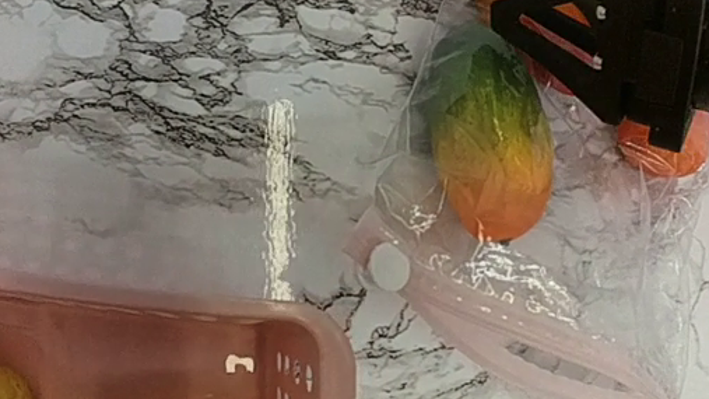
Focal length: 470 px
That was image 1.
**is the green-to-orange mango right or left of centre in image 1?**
right

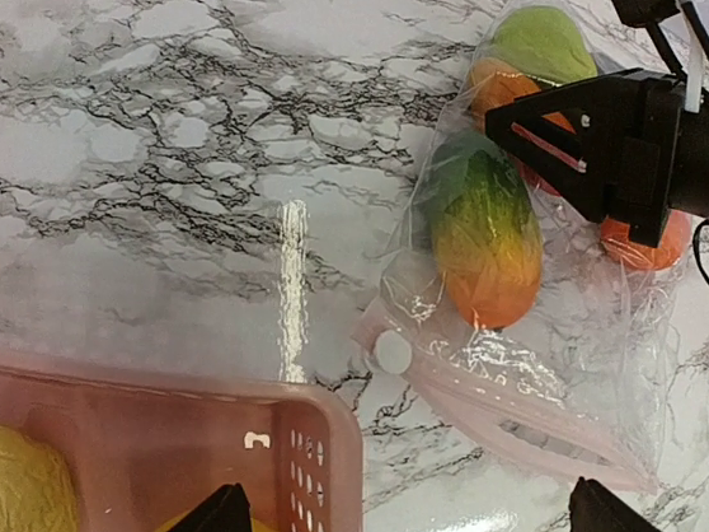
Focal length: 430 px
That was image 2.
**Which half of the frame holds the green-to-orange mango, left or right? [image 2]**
right

